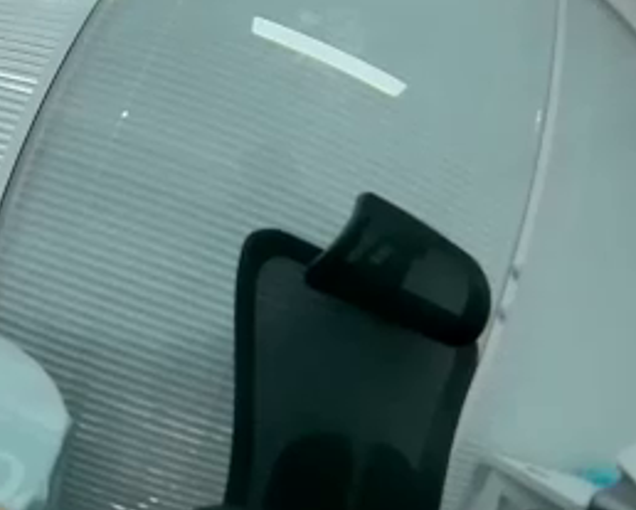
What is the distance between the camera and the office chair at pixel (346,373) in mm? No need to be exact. It's 546 millimetres away.
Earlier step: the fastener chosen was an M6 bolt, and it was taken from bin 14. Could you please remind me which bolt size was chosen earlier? The bolt size chosen earlier was M6.
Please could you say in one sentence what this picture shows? It shows a tilted view of a black office chair with a headrest against a pale, finely striped background.
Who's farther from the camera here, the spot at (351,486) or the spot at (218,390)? The spot at (218,390) is the farther one.
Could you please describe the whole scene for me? The view is tilted and shows a dark mesh-backed office chair with a headrest in front of a pale surface with fine horizontal stripes, which looks like window blinds or a glass panel. A bright strip, which looks like a light or its reflection, appears near the top. A pale rounded object is partly visible at the lower left, and some white and teal items sit at the lower right.
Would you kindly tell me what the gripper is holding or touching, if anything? Nothing that can be seen
